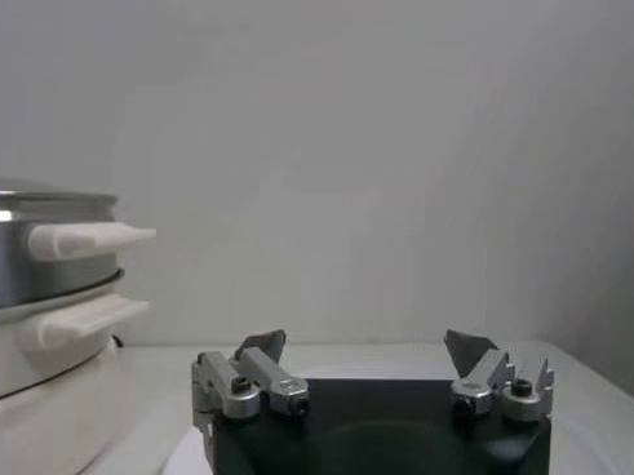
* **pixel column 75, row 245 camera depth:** 11.4 inches
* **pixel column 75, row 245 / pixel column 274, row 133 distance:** 14.9 inches
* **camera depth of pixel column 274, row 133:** 24.4 inches
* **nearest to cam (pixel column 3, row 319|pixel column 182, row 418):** pixel column 3, row 319
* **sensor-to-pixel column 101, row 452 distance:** 14.5 inches
